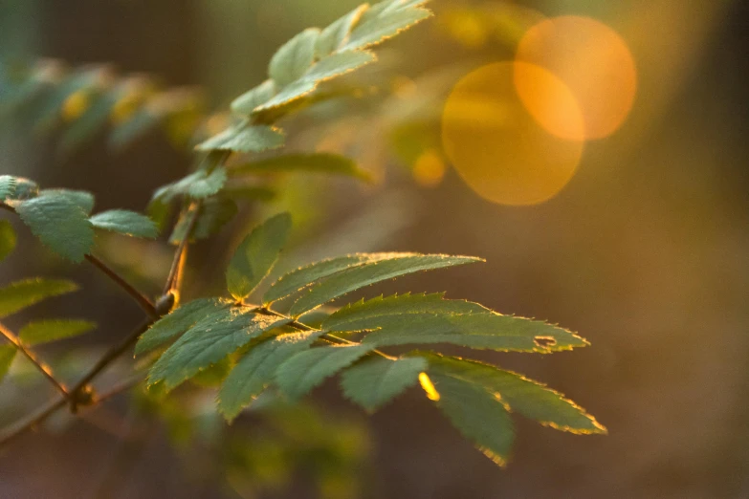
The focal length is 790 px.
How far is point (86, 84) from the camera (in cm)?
34.1
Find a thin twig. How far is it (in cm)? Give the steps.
Position in the image: (182, 248)
Edges: (165, 293), (198, 202)
Apparent size = sqrt((198 - 165)^2 + (293 - 202)^2) = 97 px
Actual size ≈ 2.9 cm
Depth = focal length * actual size / apparent size = 790 * 2.9 / 97 = 23.6 cm
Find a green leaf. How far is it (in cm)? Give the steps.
Position in the image: (447, 324)
Edges: (332, 314), (586, 343)
Apparent size = sqrt((586 - 332)^2 + (343 - 314)^2) = 256 px
Actual size ≈ 5.5 cm
Depth = focal length * actual size / apparent size = 790 * 5.5 / 256 = 17.0 cm
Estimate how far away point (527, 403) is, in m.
0.154
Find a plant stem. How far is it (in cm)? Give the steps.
Position in the image: (124, 285)
Edges: (87, 254), (156, 314)
Apparent size = sqrt((156 - 87)^2 + (314 - 254)^2) = 91 px
Actual size ≈ 2.5 cm
Depth = focal length * actual size / apparent size = 790 * 2.5 / 91 = 21.7 cm
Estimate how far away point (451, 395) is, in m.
0.152
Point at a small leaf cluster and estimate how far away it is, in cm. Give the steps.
Position in the image: (362, 343)
Edges: (159, 320), (603, 427)
Apparent size = sqrt((603 - 159)^2 + (427 - 320)^2) = 457 px
Actual size ≈ 9.8 cm
Depth = focal length * actual size / apparent size = 790 * 9.8 / 457 = 16.9 cm
